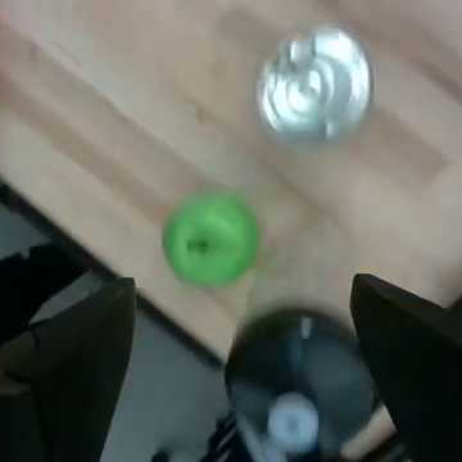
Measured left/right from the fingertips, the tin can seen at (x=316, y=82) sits 0.062 metres to the right.
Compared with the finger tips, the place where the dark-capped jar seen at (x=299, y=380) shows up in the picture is lower.
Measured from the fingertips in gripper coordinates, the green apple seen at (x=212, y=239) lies 0.012 metres to the left, 0.064 metres down and 0.201 metres forward.
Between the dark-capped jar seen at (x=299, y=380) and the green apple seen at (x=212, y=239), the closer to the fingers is the dark-capped jar.
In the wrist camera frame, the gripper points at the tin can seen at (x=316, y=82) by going up.
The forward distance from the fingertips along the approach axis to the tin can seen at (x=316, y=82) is 0.219 metres.
